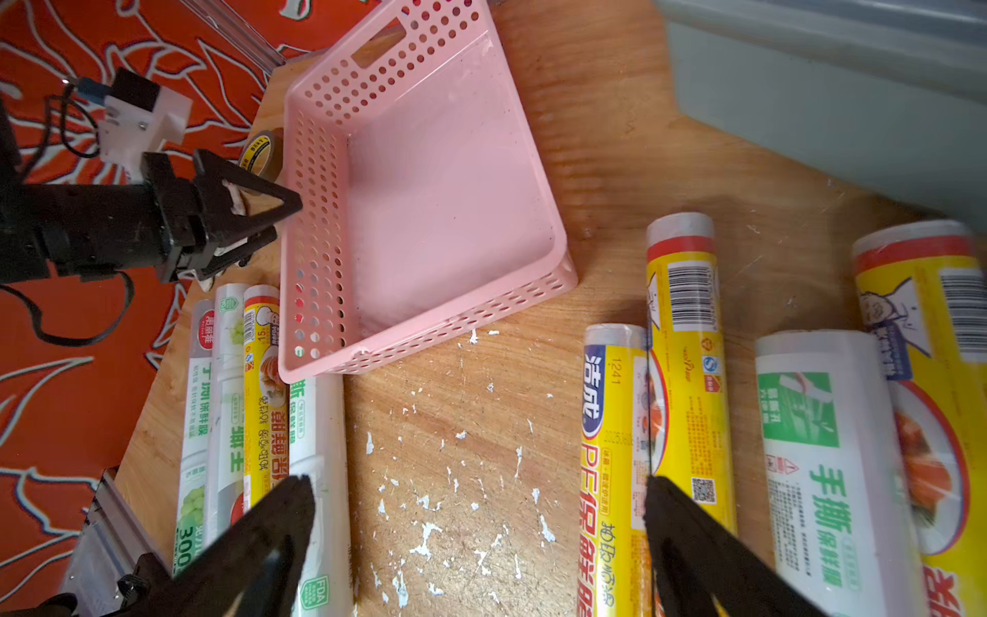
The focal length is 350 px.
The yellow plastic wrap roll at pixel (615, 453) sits 8.1 in from the camera.
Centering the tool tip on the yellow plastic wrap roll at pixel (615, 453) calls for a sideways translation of 3.0 in to the right.
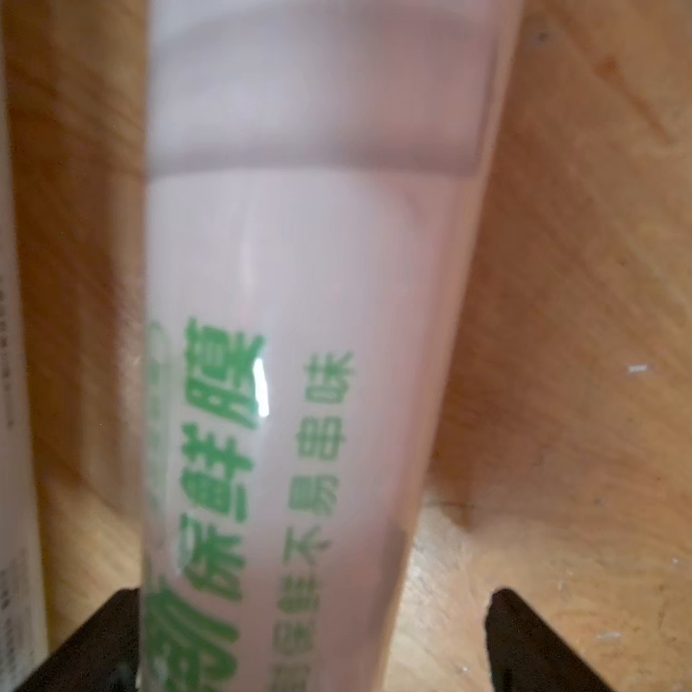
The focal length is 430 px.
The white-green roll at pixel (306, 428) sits 2.0 in from the camera.
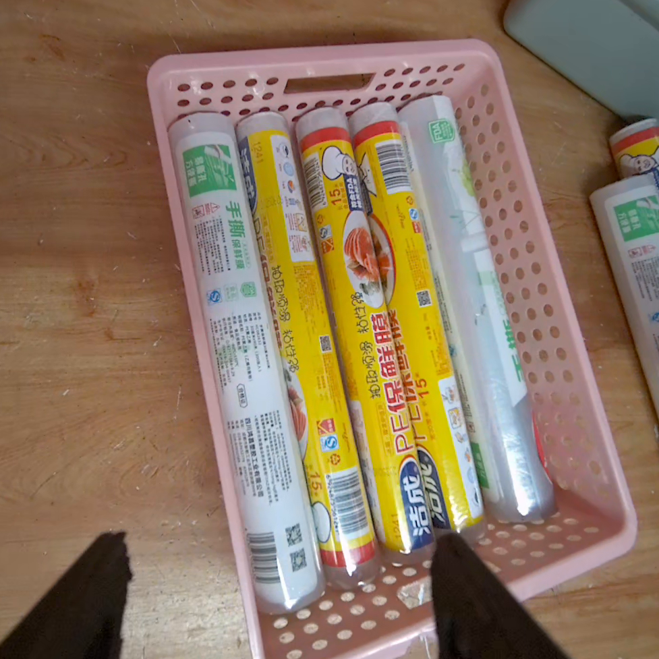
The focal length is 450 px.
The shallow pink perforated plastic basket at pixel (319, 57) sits 11.7 in from the camera.
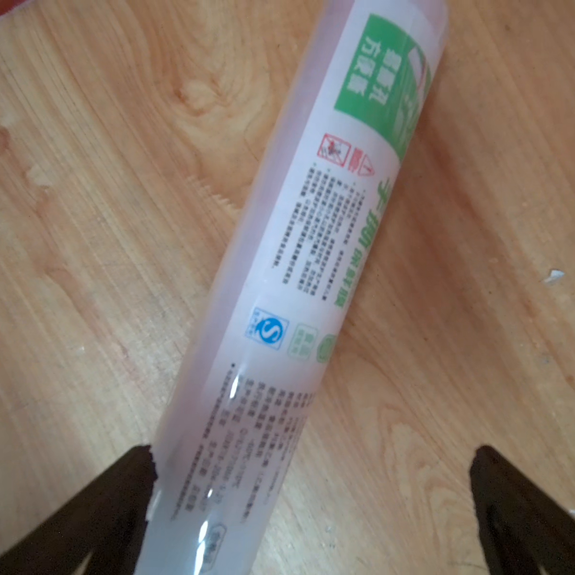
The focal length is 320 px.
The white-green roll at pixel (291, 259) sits 4.1 in from the camera.
